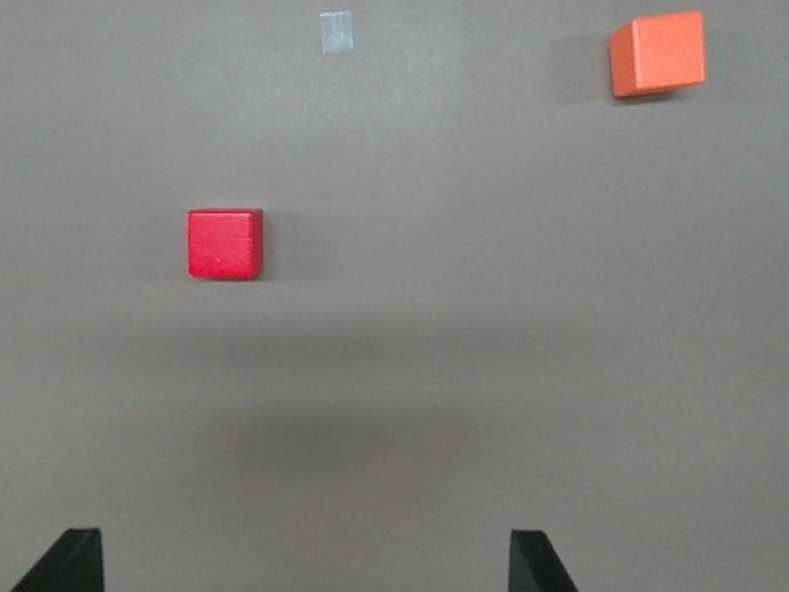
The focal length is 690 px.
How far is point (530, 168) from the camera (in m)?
0.541
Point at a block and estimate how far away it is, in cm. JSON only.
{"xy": [656, 50], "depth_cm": 48.2}
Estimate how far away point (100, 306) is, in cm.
56.3
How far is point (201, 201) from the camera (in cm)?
54.9
